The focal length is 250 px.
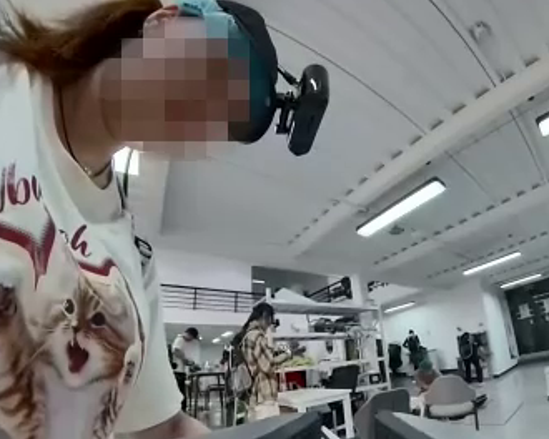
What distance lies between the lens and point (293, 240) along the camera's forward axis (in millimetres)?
4042

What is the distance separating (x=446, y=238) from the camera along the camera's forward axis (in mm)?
3549

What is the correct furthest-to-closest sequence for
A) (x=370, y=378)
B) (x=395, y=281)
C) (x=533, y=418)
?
(x=395, y=281)
(x=370, y=378)
(x=533, y=418)

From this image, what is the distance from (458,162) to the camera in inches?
91.86

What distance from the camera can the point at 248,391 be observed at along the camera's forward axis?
5.747 feet

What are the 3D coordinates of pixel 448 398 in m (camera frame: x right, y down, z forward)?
(1.448, 1.506, 1.430)

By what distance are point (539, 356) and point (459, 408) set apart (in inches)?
171.62

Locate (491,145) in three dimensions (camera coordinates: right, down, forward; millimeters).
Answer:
(2140, -932, 2037)

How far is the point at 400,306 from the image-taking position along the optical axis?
4.541 meters

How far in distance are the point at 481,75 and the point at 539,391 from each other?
433.8 centimetres

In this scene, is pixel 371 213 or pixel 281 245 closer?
pixel 371 213

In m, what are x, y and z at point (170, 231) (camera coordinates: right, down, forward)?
(-1.439, 0.130, 3.582)

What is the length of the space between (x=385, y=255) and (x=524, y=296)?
3.511 meters

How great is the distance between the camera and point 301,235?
3.846 m

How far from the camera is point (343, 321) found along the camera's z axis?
354.1cm

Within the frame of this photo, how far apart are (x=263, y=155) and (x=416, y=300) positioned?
426.3cm

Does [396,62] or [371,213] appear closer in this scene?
[396,62]

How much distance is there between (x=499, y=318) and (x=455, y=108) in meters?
4.719

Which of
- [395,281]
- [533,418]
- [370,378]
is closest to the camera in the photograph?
[533,418]

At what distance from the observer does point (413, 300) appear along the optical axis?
443.4 cm

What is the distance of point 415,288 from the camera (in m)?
4.386

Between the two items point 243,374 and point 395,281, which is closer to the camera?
point 243,374

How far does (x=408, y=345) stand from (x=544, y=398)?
2775 millimetres
